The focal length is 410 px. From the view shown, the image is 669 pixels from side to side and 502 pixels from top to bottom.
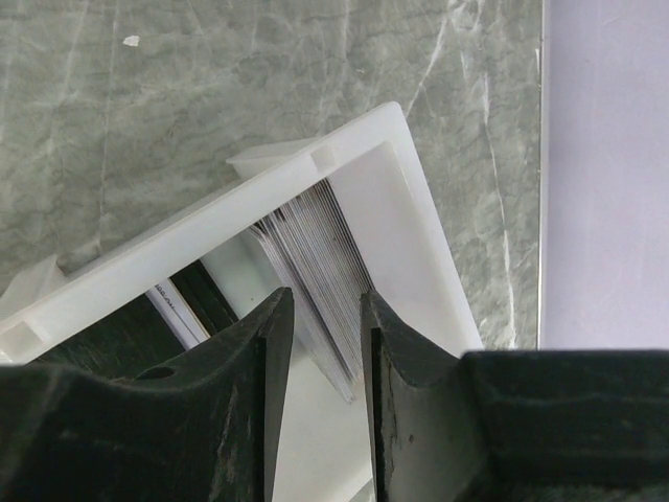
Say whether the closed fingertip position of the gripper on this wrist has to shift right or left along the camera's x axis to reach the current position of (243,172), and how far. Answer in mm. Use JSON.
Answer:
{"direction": "left", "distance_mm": 41}

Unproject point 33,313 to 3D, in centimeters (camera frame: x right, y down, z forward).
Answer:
(-7.1, 1.5, 9.4)

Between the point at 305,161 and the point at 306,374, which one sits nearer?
the point at 305,161

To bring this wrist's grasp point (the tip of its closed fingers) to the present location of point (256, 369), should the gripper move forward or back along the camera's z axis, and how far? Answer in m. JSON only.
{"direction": "back", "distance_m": 0.063}

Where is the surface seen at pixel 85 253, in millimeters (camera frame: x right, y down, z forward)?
(-103, 2, 163)

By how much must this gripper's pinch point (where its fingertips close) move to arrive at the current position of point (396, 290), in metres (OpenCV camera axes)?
(0.028, 0.003, 0.040)

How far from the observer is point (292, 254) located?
181 mm

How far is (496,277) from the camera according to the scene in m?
0.304

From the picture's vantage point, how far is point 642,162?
0.304 meters

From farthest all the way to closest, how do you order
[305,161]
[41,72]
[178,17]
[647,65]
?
[647,65] → [178,17] → [41,72] → [305,161]

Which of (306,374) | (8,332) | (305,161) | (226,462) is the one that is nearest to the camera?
(226,462)

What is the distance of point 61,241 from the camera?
15.9 centimetres

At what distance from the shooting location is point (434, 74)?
9.57 inches

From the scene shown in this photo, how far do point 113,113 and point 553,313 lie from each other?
0.393 m

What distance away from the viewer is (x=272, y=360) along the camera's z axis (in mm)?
102

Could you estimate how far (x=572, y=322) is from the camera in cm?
38.0

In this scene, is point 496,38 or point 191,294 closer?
point 191,294

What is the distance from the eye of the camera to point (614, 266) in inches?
13.26

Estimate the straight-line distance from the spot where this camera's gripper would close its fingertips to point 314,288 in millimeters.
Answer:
40

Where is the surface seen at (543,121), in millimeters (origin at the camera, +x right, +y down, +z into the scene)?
(152, -96, 309)

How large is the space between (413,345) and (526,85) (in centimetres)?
26.7

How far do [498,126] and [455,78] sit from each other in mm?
50

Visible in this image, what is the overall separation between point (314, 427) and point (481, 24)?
0.830 feet

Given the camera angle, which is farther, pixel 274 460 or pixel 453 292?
pixel 453 292

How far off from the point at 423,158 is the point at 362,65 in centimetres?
6.6

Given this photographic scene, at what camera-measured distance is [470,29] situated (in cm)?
25.3
